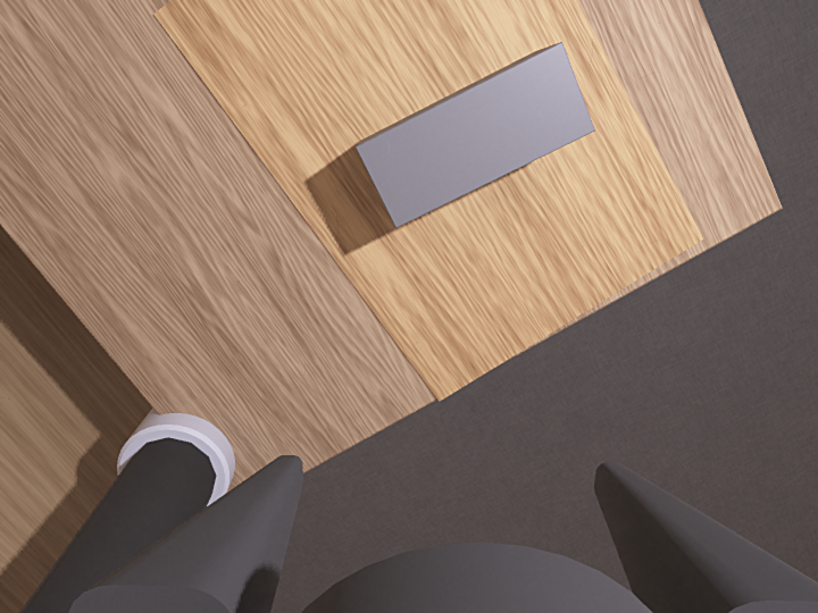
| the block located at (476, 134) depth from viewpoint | 37.3 centimetres |
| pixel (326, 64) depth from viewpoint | 42.3 centimetres |
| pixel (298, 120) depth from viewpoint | 43.4 centimetres |
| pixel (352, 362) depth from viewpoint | 49.5 centimetres |
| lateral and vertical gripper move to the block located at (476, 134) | 2.9 centimetres to the right, then 7.1 centimetres up |
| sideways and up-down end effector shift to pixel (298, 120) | 9.0 centimetres to the left, then 7.9 centimetres up |
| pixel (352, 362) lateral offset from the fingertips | 5.7 centimetres to the left |
